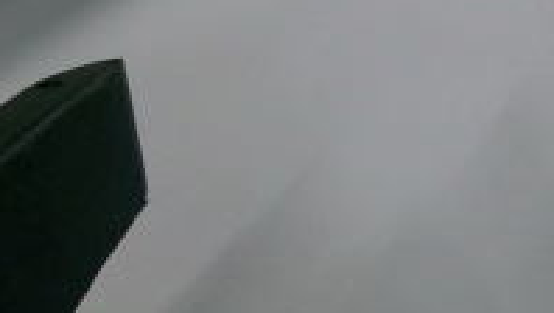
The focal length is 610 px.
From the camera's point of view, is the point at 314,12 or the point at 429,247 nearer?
the point at 429,247

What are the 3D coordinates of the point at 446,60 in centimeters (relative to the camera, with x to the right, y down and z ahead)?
(4.3, -2.5, 15.0)

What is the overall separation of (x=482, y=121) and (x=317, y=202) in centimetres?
4.5

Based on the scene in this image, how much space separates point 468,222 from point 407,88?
0.122ft

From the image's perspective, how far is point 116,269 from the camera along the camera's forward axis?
0.438 feet

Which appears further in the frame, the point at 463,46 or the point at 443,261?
the point at 463,46

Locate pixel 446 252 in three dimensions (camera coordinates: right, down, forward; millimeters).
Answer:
(36, 21, 127)

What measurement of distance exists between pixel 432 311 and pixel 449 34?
0.237 feet

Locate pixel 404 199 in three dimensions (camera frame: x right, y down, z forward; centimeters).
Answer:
(2.8, 1.0, 13.4)

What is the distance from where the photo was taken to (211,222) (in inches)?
5.36

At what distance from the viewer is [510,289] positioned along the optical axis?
123mm

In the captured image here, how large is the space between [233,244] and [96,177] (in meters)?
0.055

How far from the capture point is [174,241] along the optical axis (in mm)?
135

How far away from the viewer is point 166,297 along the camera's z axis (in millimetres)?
130

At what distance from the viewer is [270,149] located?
0.469 feet

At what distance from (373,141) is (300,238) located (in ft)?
0.094

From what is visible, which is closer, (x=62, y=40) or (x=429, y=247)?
(x=429, y=247)

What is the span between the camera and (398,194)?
13.5 cm

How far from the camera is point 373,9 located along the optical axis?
0.159m

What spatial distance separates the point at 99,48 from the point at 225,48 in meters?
0.031

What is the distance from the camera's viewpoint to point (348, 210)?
0.134m
